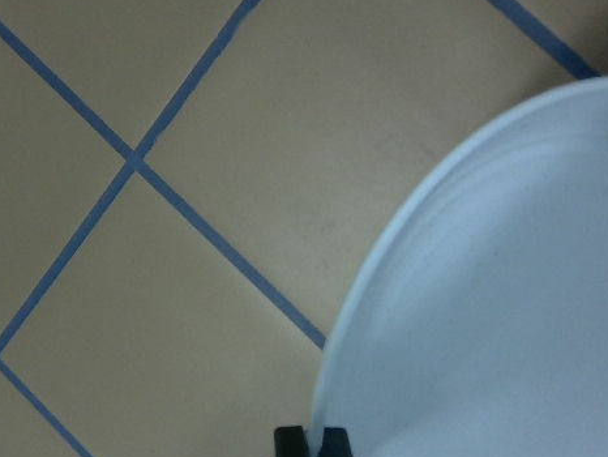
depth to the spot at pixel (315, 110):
43.7 cm
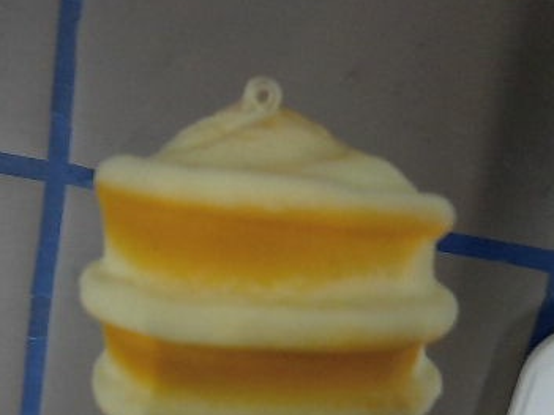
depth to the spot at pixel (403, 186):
12.5 cm
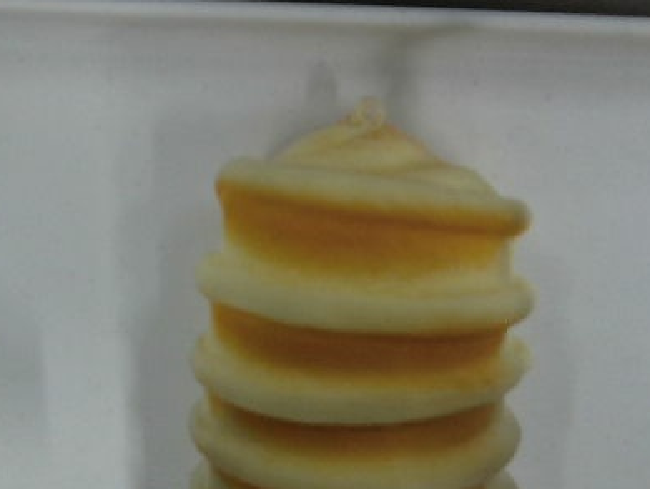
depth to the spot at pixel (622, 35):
15.1 cm
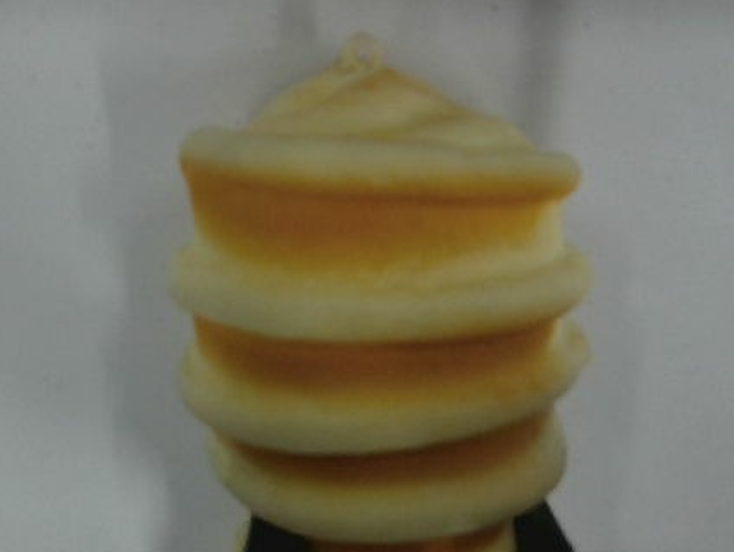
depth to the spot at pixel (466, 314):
11.4 cm
